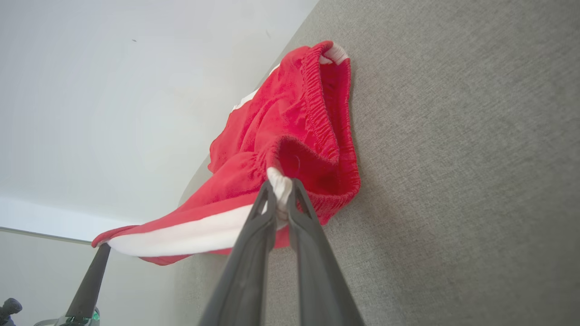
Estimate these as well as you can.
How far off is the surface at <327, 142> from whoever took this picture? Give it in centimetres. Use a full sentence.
From the lens, the surface at <327, 142> is about 18.0cm away.
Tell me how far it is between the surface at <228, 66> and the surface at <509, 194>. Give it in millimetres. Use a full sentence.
From the surface at <228, 66> to the surface at <509, 194> it is 608mm.
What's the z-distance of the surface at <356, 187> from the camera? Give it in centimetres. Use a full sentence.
Relative to the camera, the surface at <356, 187> sits at a depth of 16.3cm.
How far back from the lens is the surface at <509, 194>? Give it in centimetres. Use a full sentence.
The distance from the camera to the surface at <509, 194> is 10.2cm.
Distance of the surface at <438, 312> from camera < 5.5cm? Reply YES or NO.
NO.
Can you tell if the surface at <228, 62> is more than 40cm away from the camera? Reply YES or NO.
YES.
